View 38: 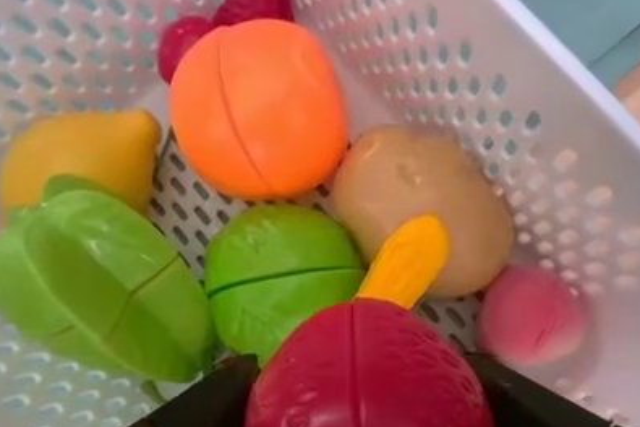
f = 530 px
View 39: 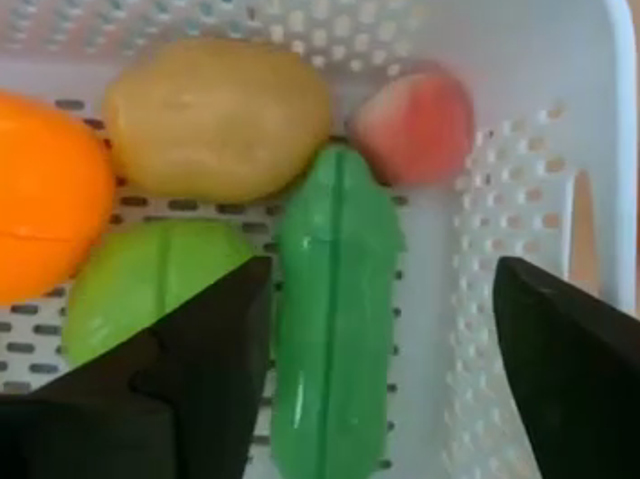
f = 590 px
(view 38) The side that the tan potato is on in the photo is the right.
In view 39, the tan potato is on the left.
